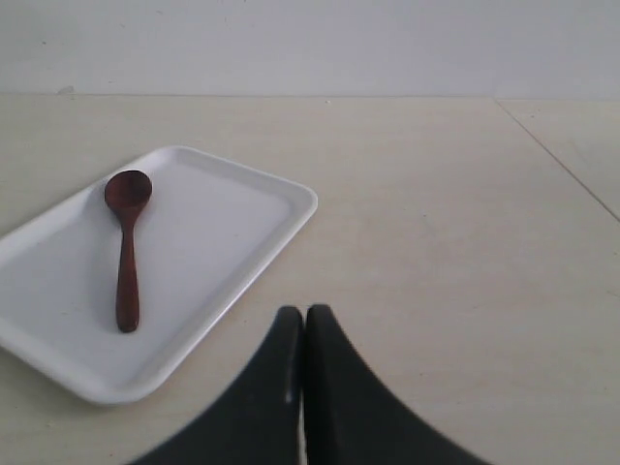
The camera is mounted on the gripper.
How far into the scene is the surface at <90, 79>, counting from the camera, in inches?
The depth is 24.4in.

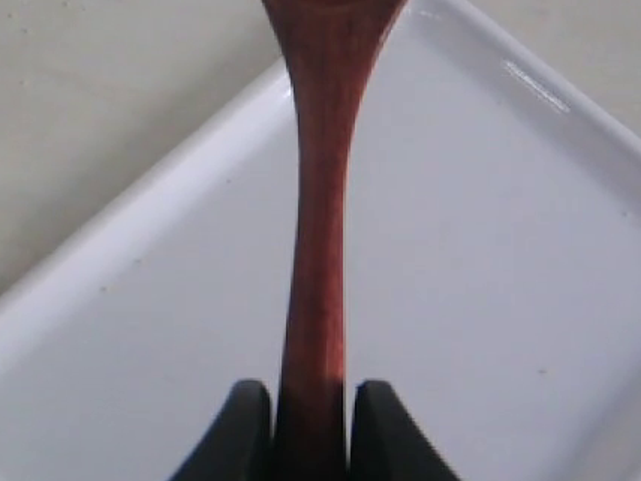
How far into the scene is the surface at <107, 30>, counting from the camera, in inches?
The depth is 11.8in.

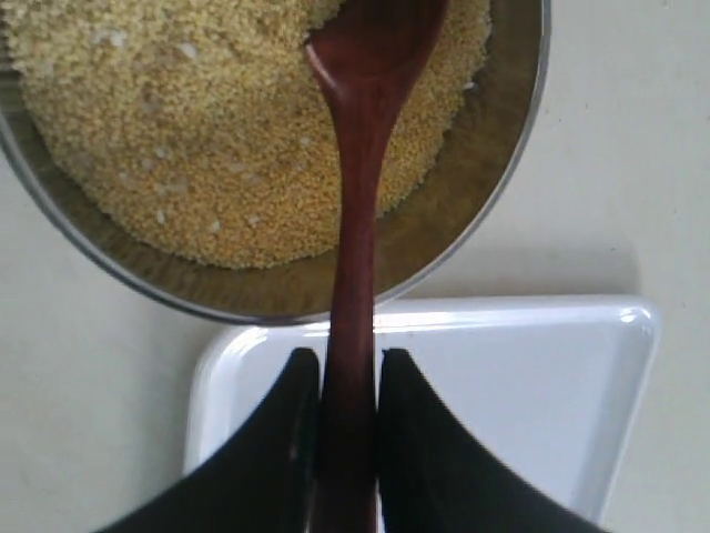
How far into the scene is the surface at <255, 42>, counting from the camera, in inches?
The depth is 5.6in.

